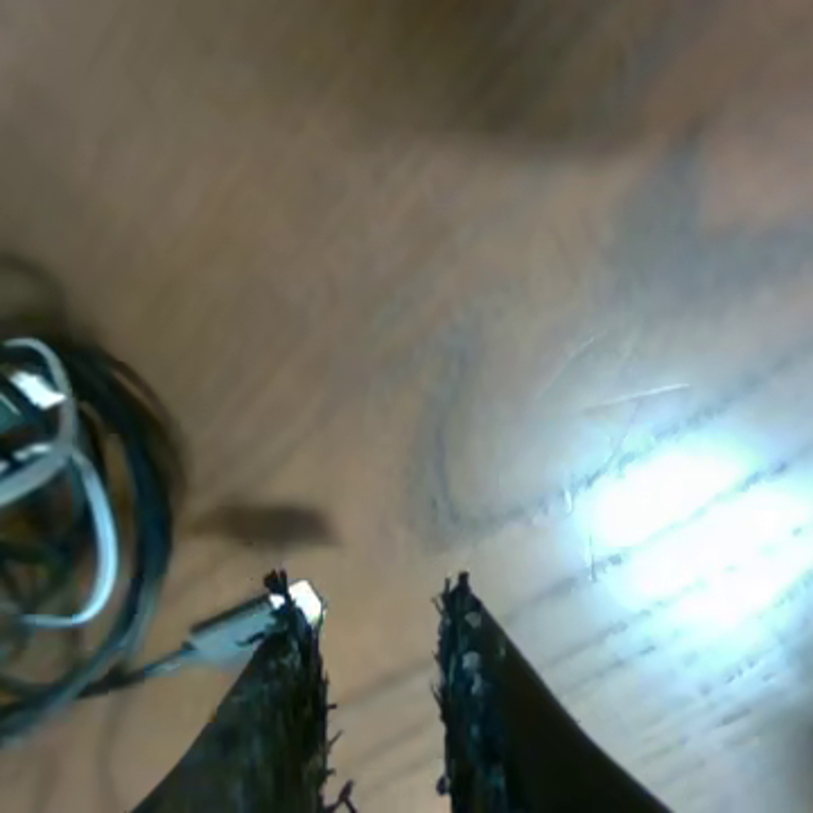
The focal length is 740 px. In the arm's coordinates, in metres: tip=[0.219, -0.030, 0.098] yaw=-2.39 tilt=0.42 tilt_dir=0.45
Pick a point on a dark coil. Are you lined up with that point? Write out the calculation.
Dark coil: at (147, 488)
Spot straight below the gripper: (526, 416)
Gap right in the image ≈ -0.127 m
Gap up in the image ≈ -0.044 m
Image right, in the arm's axes = (cos(yaw), sin(yaw)) = (cos(-2.39), sin(-2.39)) = (-0.731, -0.683)
Image up, in the arm's axes = (-sin(yaw), cos(yaw)) = (0.683, -0.731)
Move = gap right × image right + gap up × image up = -0.127 × (-0.731, -0.683) + (-0.044) × (0.683, -0.731) = (0.063, 0.119) m
Target = tip + move = (0.219, -0.030) + (0.063, 0.119) = (0.282, 0.089) m
Distance to move = √(0.063² + 0.119²) = 0.135 m
Lined up (within 0.02 m)? 0.135 ≥ 0.02, so no
